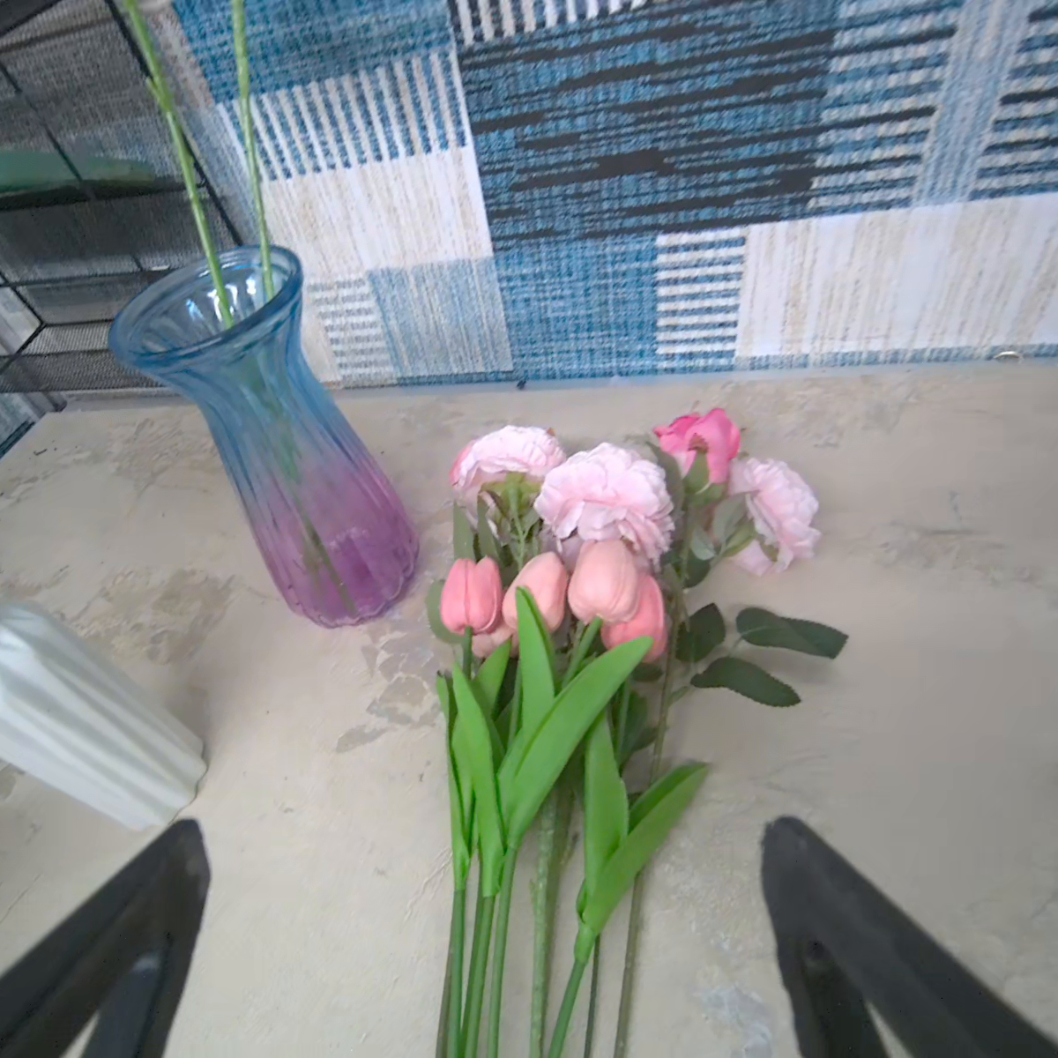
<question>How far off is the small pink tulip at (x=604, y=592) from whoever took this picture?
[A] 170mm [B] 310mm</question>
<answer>B</answer>
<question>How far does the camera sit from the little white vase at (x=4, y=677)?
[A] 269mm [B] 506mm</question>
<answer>A</answer>
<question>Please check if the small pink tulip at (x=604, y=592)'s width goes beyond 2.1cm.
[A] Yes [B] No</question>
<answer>A</answer>
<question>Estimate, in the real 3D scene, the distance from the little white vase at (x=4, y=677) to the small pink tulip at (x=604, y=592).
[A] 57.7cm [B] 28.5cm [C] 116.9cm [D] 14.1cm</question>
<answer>B</answer>
